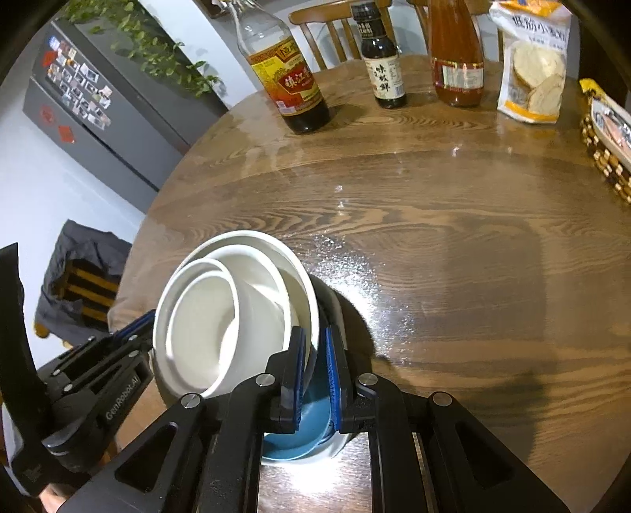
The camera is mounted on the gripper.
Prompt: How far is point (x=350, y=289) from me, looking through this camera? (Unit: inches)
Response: 7.4 in

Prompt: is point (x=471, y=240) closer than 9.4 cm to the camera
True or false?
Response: False

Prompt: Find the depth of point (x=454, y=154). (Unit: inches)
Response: 7.8 in

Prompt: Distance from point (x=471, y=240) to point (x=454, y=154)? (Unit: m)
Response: 0.103 m

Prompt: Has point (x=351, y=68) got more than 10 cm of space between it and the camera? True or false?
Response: True

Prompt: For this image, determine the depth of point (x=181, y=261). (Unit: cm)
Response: 28.5 cm

